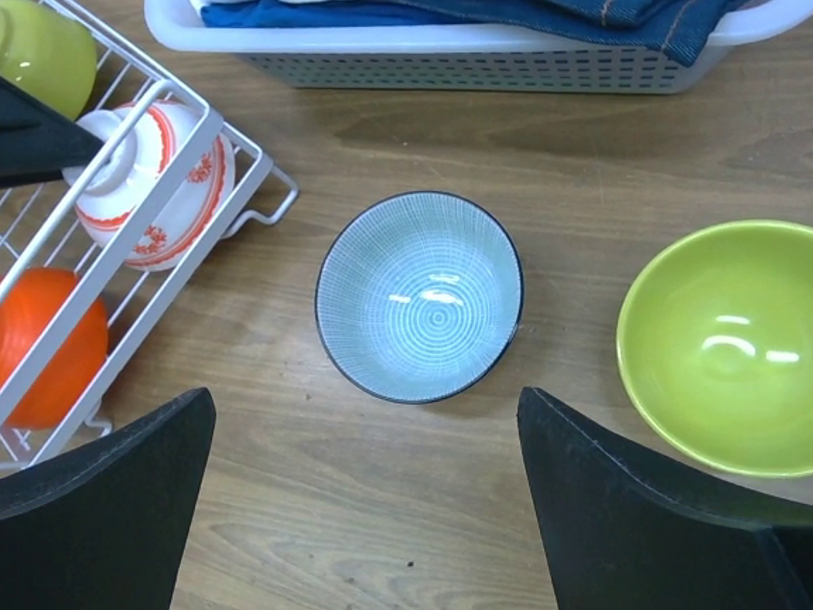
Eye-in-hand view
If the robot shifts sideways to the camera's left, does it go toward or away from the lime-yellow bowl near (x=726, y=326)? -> Away from
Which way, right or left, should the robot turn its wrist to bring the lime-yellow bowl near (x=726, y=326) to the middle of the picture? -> Right
